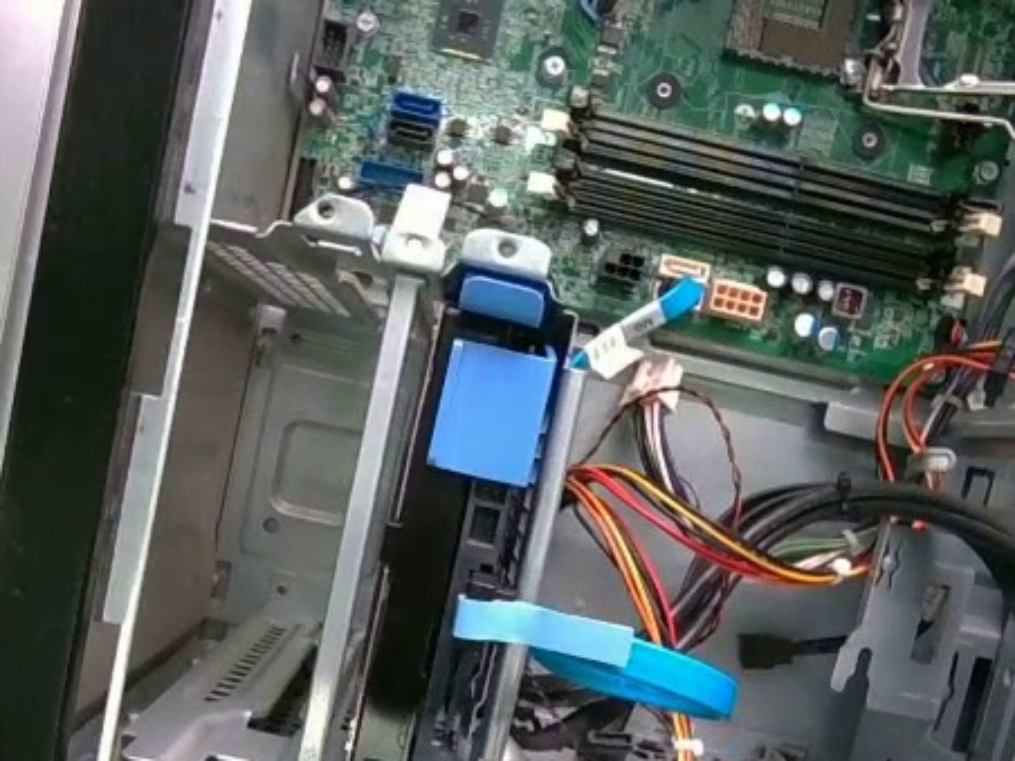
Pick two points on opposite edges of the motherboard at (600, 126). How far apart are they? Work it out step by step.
Actual size ≈ 24.3 cm
Edge pixels: (311, 80), (999, 190)
Apparent size = √((999 - 311)² + (190 - 80)²) = 697 px
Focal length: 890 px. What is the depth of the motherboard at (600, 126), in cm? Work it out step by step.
Depth = focal length · actual size / apparent size = 890 · 24.3 / 697 = 31.0 cm
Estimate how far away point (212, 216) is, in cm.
17.0
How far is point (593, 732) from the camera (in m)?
0.269
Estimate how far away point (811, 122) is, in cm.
31.0
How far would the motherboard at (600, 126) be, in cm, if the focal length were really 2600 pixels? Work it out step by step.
Depth = focal length · actual size / apparent size = 2600 · 24.3 / 697 = 90.6 cm
